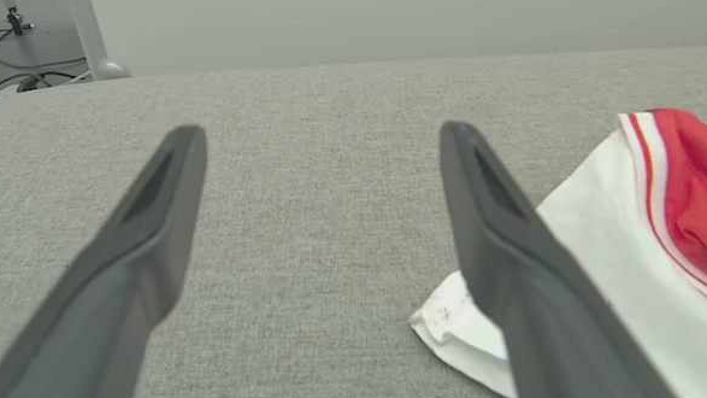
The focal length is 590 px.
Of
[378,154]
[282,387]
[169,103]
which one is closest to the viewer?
[282,387]

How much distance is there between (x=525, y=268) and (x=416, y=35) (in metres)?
0.576

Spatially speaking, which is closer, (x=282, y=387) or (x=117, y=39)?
(x=282, y=387)

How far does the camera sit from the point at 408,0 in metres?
0.601

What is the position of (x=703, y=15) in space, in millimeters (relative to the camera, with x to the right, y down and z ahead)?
(364, -191, 616)

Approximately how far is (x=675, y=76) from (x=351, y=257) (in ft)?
0.781

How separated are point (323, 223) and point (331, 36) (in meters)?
0.406

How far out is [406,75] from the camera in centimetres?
38.3

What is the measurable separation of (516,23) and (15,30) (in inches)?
43.91

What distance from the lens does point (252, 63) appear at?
0.649m

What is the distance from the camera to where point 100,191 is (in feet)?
0.951

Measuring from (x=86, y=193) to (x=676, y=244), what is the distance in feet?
0.864

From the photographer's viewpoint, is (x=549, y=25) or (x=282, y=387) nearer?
(x=282, y=387)

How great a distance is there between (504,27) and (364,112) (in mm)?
347

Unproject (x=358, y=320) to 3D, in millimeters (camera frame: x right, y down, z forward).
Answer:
(2, 44, 228)

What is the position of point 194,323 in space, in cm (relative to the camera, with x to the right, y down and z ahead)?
(-6.0, 4.6, 22.7)

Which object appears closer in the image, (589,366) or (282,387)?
(589,366)

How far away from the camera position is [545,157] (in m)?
0.297

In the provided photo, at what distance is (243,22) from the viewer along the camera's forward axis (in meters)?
0.616

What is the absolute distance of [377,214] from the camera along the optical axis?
27.2 centimetres

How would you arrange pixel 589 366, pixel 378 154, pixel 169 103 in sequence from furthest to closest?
pixel 169 103 → pixel 378 154 → pixel 589 366

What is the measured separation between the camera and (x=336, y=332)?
0.733 feet

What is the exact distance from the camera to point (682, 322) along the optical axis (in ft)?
0.722
